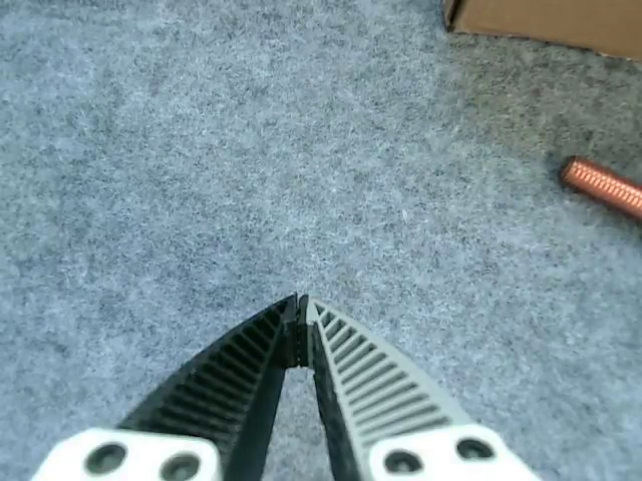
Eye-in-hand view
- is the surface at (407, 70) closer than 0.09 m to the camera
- No
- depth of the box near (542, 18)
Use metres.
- Roughly 0.136 m
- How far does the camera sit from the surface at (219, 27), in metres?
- Roughly 0.152 m
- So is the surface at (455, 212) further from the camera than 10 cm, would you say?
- Yes
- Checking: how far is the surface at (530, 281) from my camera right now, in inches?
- Roughly 5.5 in
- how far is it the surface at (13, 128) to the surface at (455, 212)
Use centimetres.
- Roughly 14.7 cm
